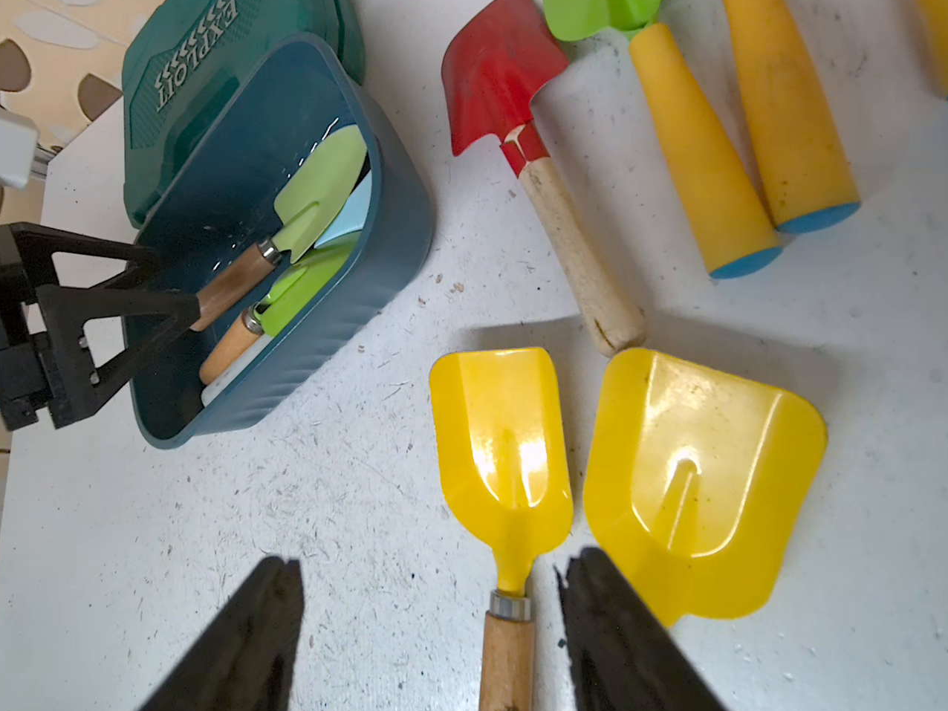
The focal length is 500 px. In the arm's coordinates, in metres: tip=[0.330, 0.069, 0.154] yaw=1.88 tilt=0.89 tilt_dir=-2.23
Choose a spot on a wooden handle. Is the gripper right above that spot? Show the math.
Wooden handle: at (506, 683)
Where the gripper would land: (616, 502)
Error right in the image ≈ -0.048 m
Error up in the image ≈ -0.070 m
Image right, in the arm's axes = (cos(yaw), sin(yaw)) = (cos(1.88), sin(1.88)) = (-0.304, 0.953)
Image up, in the arm's axes = (-sin(yaw), cos(yaw)) = (-0.953, -0.304)
Move = error right · image right + error up · image up = -0.048 · (-0.304, 0.953) + (-0.070) · (-0.953, -0.304) = (0.081, -0.024) m
Target = tip + move = (0.330, 0.069) + (0.081, -0.024) = (0.411, 0.045) m
Length of the move = √(0.081² + (-0.024)²) = 0.084 m
Lined up (within 0.02 m)? 0.084 ≥ 0.02, so no
